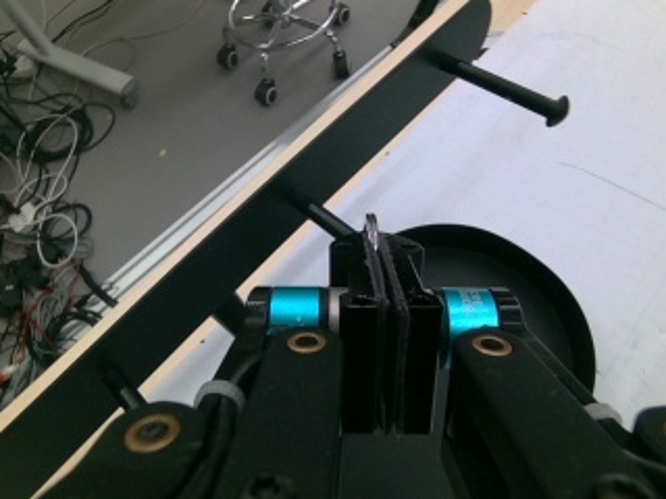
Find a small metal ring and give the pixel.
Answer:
(371, 223)

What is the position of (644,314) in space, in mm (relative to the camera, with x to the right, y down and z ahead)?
(194, 41, 281)

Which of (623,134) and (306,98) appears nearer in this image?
(623,134)

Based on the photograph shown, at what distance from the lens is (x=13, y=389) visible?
1.08 m

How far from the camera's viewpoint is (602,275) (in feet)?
0.97

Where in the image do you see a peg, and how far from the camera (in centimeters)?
[317,215], 12.7 centimeters

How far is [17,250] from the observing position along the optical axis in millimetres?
1230

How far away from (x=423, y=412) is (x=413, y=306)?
21mm

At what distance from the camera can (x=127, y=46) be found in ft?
5.03

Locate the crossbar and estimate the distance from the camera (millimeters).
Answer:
[200, 281], 121 millimeters

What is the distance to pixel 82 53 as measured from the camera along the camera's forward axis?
5.086 ft

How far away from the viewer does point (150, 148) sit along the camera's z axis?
1.31 m

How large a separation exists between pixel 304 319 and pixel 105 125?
4.992ft

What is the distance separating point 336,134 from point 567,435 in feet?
0.32

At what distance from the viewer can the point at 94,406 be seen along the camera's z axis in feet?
0.38

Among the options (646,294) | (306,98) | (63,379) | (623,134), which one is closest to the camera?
(63,379)

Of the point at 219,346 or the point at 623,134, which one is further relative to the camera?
the point at 623,134

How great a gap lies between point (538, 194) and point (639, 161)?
80 mm

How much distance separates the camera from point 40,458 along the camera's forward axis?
0.367 ft

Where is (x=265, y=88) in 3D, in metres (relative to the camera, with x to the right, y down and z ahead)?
(-0.193, -0.460, 1.286)
